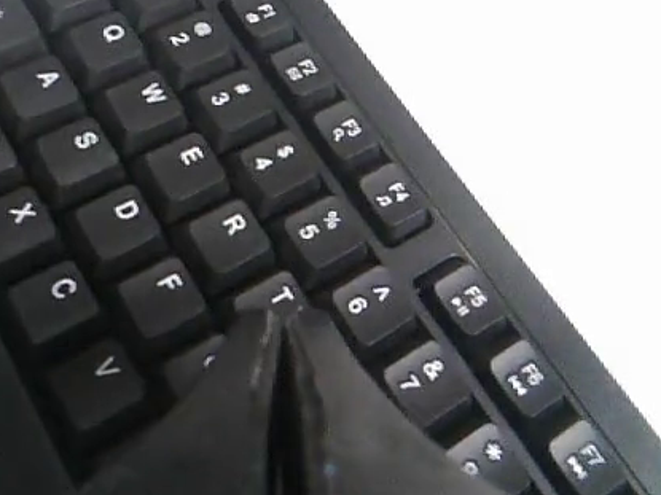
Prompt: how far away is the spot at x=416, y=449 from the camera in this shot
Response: 7.9 cm.

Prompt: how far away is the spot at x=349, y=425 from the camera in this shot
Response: 8.3 cm.

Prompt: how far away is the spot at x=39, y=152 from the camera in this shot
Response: 16.6 cm.

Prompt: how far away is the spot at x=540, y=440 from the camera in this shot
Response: 16.5 cm.

